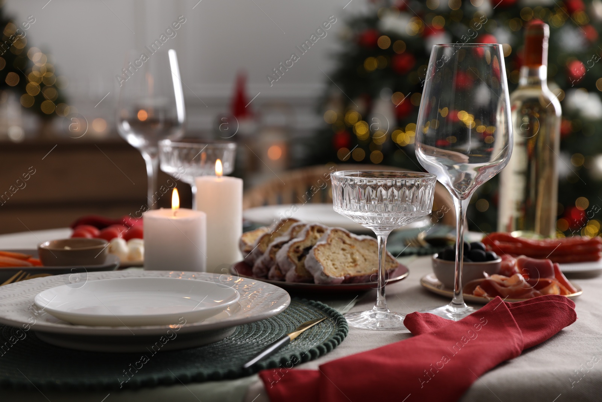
When you look at this picture and think about how far things are from the camera, which would you say is nearer, the burning pillar candle at <221, 217> or the tall stemmed glass at <464, 132>?
the tall stemmed glass
distance camera the white dinner plate at <137, 301>
82.9 centimeters
Not the pixel distance, the real one: how far is the burning pillar candle at <221, 217> from the tall stemmed glass at <464, 132>?
34.7 centimeters
How much distance separates the camera from the gold-rimmed plate at <449, 293>?
93.8 centimeters
Would you say the wine bottle at <532, 145> or the maroon serving plate at <318, 287> is farther from the camera?
the wine bottle
